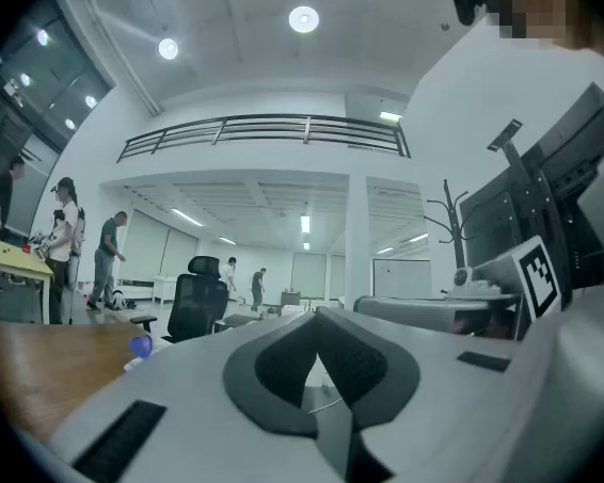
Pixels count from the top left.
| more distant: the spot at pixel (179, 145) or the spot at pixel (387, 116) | the spot at pixel (387, 116) |
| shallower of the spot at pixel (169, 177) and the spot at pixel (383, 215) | the spot at pixel (169, 177) |
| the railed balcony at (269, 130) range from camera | 2.20 meters |
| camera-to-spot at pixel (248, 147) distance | 1.97 meters |
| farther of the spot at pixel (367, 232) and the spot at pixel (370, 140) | the spot at pixel (370, 140) |
